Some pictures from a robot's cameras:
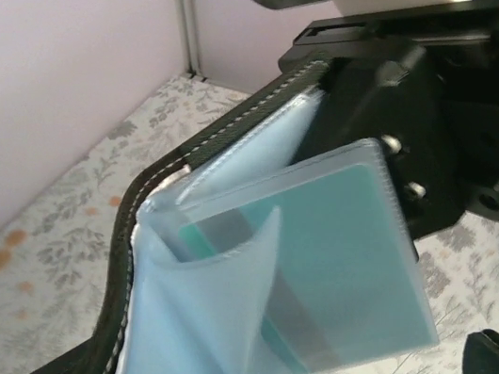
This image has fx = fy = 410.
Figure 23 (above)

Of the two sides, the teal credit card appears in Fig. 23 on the right.
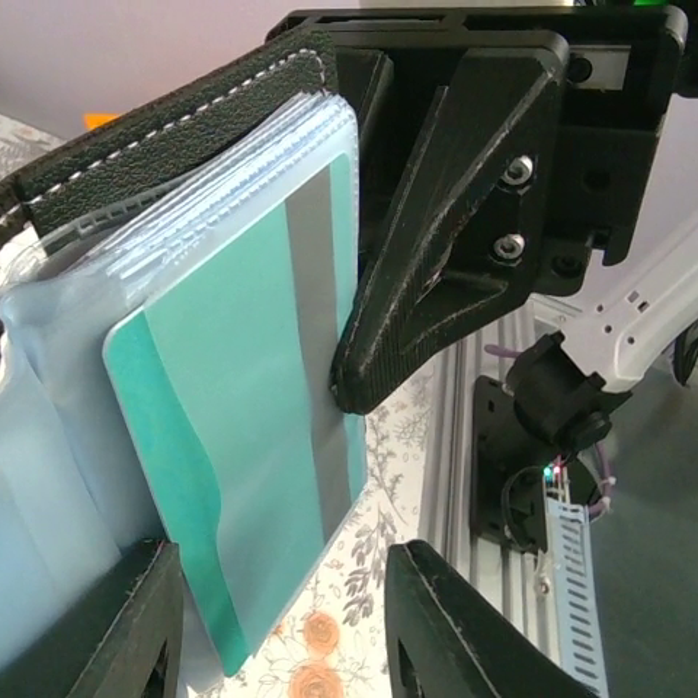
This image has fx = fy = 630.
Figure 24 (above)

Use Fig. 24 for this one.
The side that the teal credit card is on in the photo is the left.
